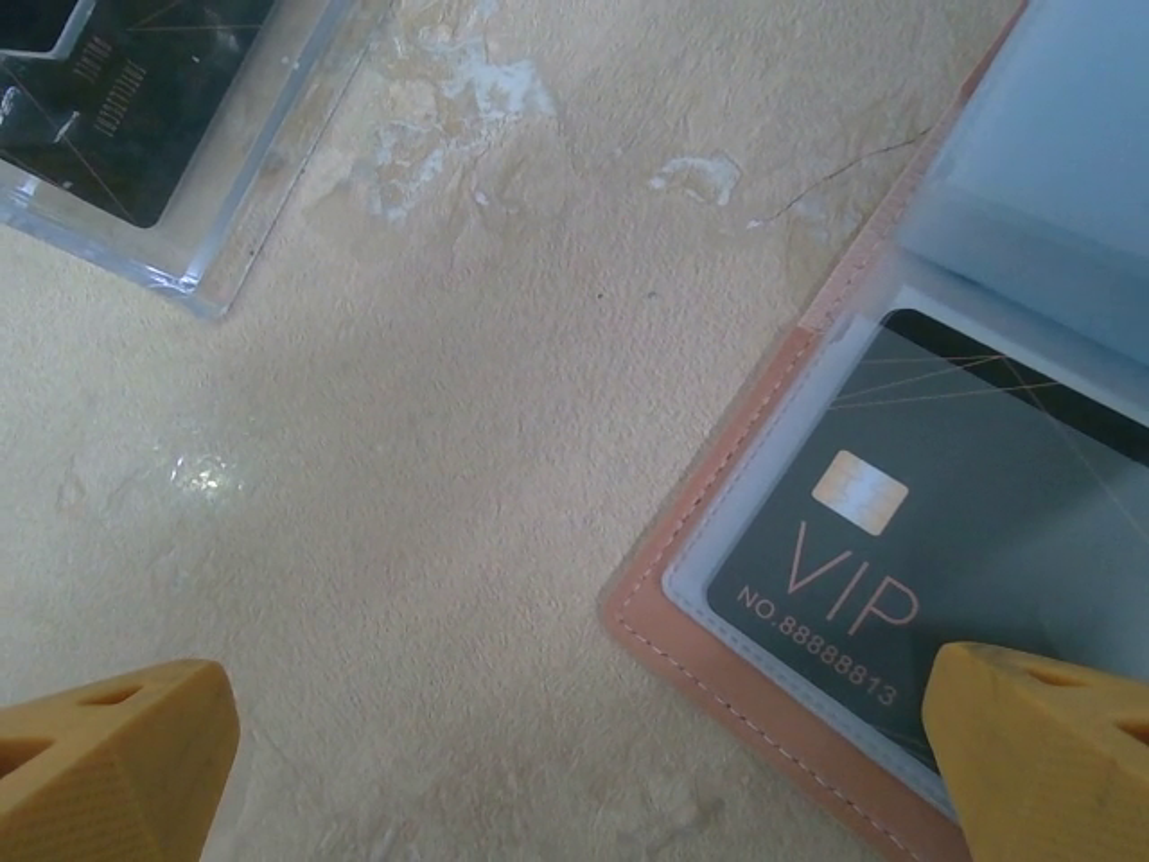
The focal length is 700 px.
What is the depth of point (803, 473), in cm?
10.5
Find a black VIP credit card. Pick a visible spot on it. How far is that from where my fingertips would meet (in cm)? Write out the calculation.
Where the fingertips would meet: at (573, 682), depth ≈ 9.4 cm
Black VIP credit card: at (963, 501), depth ≈ 9.8 cm
Ahead = object depth - fingertip depth = 9.8 - 9.4 = 0.4 cm
Right of the fingertips ≈ 5.5 cm
Down from the fingertips ≈ -2.4 cm
Total distance = √(ahead² + right² + down²) = √(0.4² + 5.5² + (-2.4)²) = 6.0 cm
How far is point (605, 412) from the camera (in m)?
0.12
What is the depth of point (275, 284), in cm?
14.3
